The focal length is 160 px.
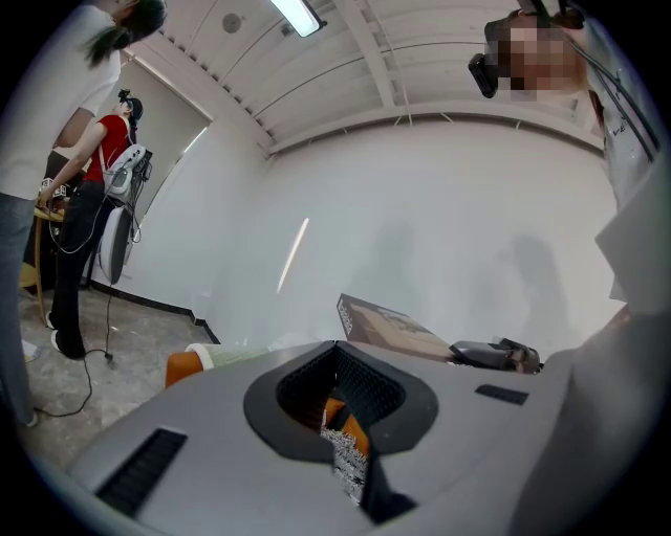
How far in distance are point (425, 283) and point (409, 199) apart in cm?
54.2

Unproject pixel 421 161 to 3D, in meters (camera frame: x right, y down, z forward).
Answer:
(0.655, -0.761, 0.949)

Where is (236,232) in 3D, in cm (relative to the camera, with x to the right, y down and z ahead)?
(-121.5, -40.5, 179.6)

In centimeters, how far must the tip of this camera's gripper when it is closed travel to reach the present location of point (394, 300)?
72.8

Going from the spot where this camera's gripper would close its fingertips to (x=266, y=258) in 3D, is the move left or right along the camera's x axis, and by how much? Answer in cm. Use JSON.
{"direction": "left", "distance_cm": 58.6}

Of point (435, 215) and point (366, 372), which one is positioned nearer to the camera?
point (366, 372)

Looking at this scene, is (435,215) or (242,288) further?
(242,288)

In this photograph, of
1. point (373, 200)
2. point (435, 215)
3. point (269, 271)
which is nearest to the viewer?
point (435, 215)

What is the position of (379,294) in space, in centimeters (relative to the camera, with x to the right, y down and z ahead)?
(24.3, 15.7, 80.6)

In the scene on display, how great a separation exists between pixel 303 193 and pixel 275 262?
2.326 feet

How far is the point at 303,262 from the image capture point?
111.6cm

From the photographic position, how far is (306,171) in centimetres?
154.4

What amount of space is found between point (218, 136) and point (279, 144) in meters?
0.834

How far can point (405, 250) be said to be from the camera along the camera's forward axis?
0.819 m

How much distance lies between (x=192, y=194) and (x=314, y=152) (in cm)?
154.1

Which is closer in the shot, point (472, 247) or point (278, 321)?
point (472, 247)

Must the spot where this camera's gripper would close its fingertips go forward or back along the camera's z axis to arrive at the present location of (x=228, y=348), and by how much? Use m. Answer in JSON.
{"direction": "forward", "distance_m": 0.438}

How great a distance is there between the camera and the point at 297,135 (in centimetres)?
166.3

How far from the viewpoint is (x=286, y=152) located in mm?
2022

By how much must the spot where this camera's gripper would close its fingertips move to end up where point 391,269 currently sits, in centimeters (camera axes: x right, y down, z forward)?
(30.8, -2.8, 70.9)

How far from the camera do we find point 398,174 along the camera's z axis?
1005 mm

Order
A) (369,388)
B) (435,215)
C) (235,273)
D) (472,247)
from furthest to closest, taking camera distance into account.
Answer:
(235,273) > (435,215) > (472,247) > (369,388)

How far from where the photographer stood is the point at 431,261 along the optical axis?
0.738 m

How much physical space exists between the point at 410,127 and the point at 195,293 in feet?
10.153

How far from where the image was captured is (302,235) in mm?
1216

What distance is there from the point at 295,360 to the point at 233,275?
1761 millimetres

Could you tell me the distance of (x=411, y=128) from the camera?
1.112 meters
